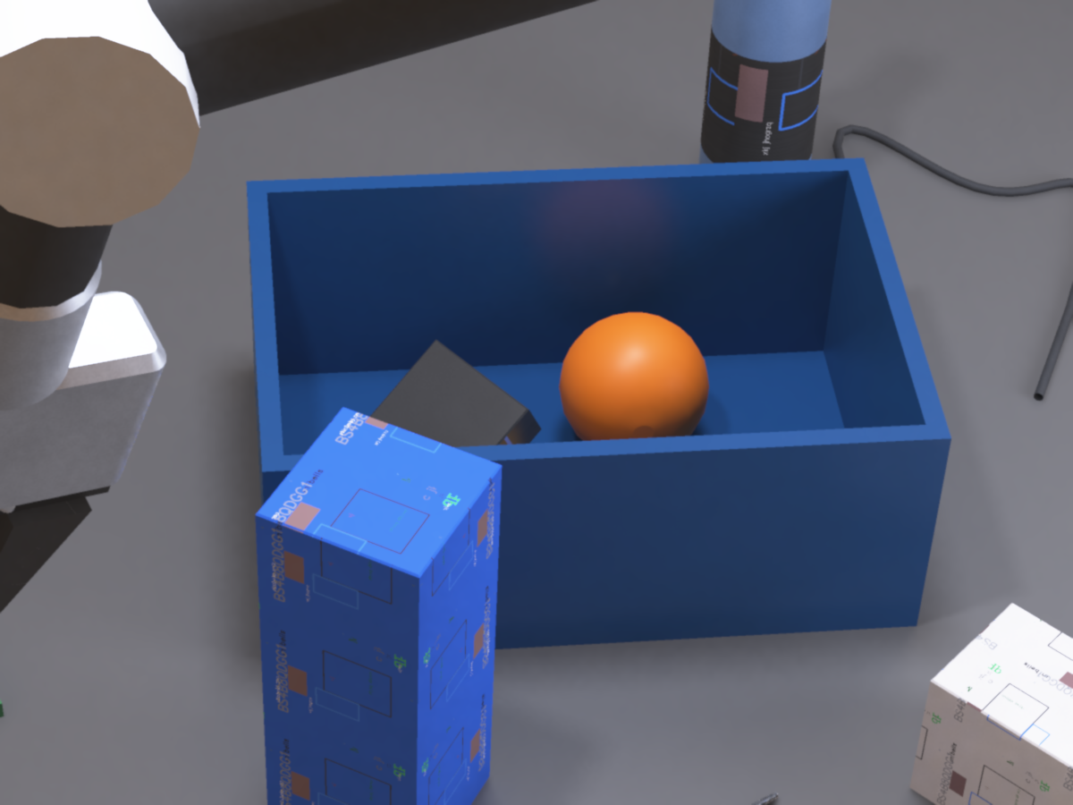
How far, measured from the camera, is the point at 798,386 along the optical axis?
1.44 meters

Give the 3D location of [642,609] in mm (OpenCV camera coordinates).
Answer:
(48, 94, 1300)

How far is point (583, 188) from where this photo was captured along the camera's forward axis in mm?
1374

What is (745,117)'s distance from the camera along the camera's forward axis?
148.3 cm

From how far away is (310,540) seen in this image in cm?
109.2

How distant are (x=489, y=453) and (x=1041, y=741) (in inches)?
10.33

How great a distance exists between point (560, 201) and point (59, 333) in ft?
2.10

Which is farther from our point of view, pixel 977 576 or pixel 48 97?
pixel 977 576

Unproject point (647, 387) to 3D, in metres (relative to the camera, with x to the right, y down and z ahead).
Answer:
(0.053, -0.007, 1.349)

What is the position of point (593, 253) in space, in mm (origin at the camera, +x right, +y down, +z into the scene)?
(28, -73, 1403)

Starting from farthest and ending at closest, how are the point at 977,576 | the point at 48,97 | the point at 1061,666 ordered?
the point at 977,576 > the point at 1061,666 > the point at 48,97

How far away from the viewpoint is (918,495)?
1.27m

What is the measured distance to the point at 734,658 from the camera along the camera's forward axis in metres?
1.31

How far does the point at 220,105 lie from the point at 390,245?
0.68 m

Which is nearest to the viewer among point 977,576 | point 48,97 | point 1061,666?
point 48,97

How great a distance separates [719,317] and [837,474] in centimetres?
20.4

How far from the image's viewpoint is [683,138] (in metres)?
1.60

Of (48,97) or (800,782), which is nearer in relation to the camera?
(48,97)

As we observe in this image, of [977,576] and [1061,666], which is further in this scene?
[977,576]

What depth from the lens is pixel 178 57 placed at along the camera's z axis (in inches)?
26.99

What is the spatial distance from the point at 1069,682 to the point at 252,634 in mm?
370

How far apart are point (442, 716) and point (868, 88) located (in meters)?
0.61

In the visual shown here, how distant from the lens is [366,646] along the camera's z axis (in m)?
1.12
